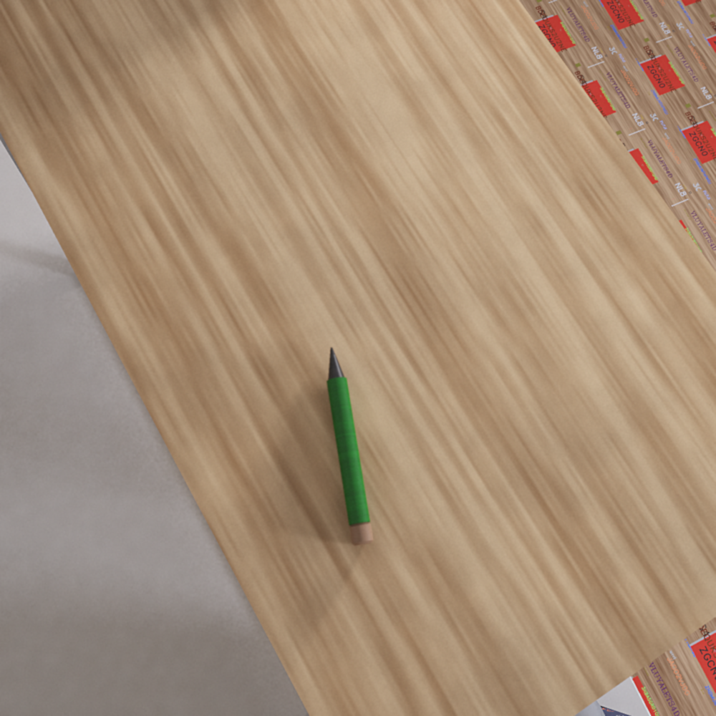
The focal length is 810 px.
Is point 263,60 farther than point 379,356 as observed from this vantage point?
Yes

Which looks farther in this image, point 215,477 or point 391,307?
point 391,307

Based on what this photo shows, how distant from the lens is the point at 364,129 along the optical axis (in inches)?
15.68

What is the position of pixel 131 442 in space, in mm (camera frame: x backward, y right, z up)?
(-790, -221, -83)

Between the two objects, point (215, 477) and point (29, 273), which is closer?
point (215, 477)

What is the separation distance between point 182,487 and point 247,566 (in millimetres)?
466

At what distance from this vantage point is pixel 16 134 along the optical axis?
380 millimetres

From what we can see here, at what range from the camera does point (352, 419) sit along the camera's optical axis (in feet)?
1.15

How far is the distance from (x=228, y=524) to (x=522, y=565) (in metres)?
0.13

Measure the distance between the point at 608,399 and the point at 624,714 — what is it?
0.43 meters

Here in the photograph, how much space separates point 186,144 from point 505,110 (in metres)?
0.16

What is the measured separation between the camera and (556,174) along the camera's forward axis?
401mm

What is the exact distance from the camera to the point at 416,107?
404 mm

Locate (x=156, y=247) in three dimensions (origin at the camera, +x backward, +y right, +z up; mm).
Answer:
(-370, -92, 51)

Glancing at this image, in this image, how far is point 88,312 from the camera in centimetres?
82.3

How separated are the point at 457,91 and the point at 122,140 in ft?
0.55

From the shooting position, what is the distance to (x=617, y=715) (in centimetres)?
67.3

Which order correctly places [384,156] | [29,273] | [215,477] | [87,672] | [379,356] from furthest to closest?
[29,273] > [87,672] > [384,156] > [379,356] > [215,477]

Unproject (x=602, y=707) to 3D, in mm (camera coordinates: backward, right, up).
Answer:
(-720, 217, -311)

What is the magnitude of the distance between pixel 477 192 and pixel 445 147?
1.10 inches

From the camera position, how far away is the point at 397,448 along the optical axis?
35.4cm

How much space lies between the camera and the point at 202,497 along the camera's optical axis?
0.34m

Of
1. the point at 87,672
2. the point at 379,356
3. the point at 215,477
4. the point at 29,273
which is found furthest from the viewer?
the point at 29,273
